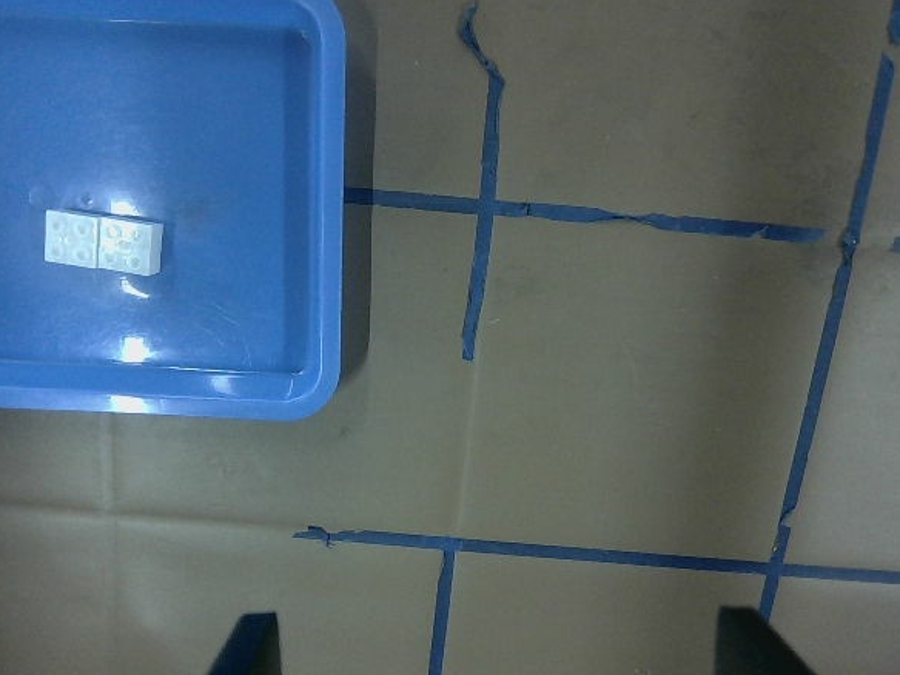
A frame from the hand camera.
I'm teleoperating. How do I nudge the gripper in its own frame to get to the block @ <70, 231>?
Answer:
Left: 24.3 centimeters, up: 10.9 centimeters, forward: 29.7 centimeters.
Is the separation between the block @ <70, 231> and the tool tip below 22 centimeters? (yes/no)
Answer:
No.
